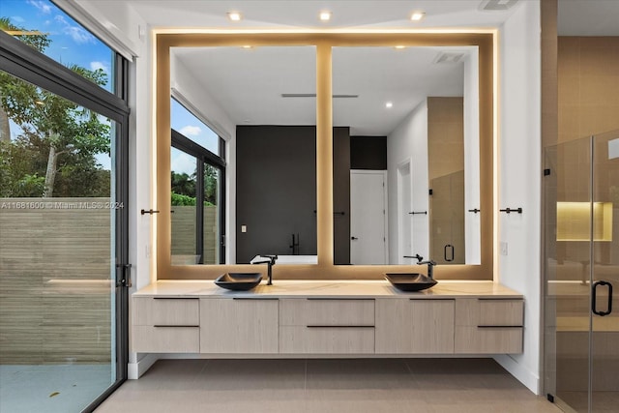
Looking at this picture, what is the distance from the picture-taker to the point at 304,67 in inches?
147

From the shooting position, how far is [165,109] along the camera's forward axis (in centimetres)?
368

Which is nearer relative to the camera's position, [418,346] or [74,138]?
[74,138]

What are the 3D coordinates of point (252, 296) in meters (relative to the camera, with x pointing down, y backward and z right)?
(0.68, -3.10, -0.43)

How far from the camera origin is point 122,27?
3.06 meters

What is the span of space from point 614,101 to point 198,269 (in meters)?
4.20

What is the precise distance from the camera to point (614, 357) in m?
2.33

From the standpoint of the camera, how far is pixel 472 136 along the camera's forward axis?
3.68 m

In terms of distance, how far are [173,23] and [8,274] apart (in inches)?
95.8

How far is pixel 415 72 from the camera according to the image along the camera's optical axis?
3748 millimetres

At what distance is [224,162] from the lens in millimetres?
3773

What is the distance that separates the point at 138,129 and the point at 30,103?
1.13 metres

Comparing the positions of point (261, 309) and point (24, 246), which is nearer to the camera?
point (24, 246)

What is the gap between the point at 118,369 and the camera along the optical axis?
3.13 m

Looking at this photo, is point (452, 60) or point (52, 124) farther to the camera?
point (452, 60)

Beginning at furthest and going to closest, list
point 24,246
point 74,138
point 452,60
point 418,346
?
1. point 452,60
2. point 418,346
3. point 74,138
4. point 24,246

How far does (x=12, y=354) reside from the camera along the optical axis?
6.69 feet

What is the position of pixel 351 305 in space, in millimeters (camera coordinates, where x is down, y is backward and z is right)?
(752, -3102, 321)

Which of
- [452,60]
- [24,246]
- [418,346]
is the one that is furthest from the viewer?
[452,60]

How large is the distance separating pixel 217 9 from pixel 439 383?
3424 mm

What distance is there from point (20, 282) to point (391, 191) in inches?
110

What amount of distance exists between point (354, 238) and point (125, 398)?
86.4 inches

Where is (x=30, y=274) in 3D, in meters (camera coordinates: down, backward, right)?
(0.36, -2.16, -1.48)
